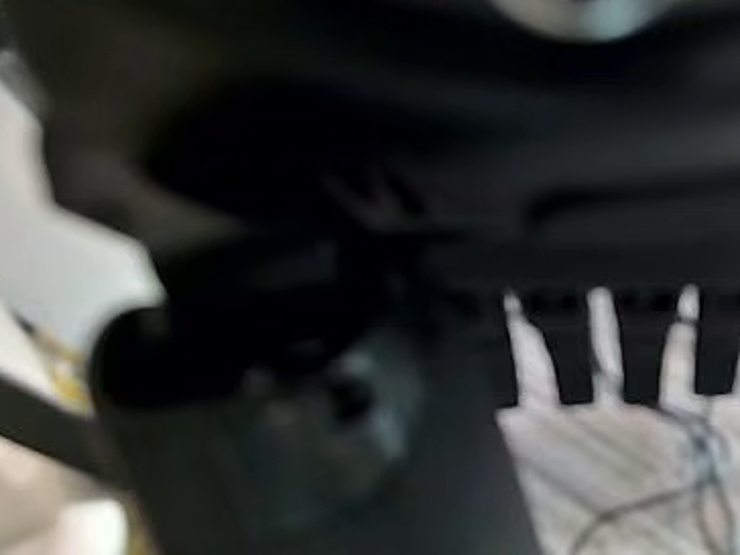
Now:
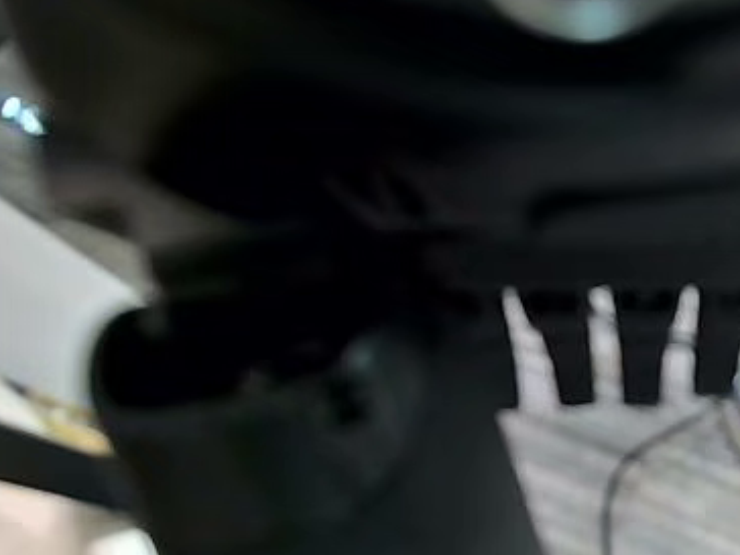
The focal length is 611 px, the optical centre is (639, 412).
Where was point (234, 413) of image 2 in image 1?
on the gripper
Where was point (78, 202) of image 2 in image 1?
on the gripper
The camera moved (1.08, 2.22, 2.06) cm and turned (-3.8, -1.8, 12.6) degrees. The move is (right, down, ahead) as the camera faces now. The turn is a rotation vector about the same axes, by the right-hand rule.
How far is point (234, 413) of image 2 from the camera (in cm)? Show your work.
In image 1: it moves with the camera, so can't triangulate
Depth: about 6.0 cm
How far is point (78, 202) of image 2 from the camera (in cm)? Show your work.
In image 1: it moves with the camera, so can't triangulate
Depth: about 6.4 cm
